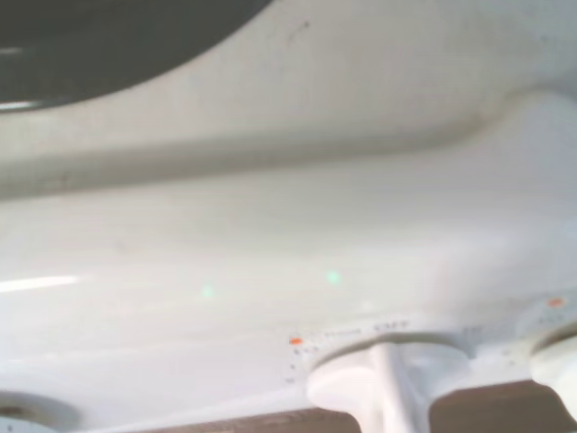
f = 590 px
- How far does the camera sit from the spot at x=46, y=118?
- ~5.5 inches.
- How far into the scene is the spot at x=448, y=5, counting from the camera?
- ~5.6 inches.
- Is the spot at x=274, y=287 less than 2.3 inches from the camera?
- No.
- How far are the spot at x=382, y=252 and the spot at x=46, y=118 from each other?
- ~3.3 inches.
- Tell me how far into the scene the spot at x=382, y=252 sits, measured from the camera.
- ~5.1 inches.
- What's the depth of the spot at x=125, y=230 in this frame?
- ~5.0 inches.
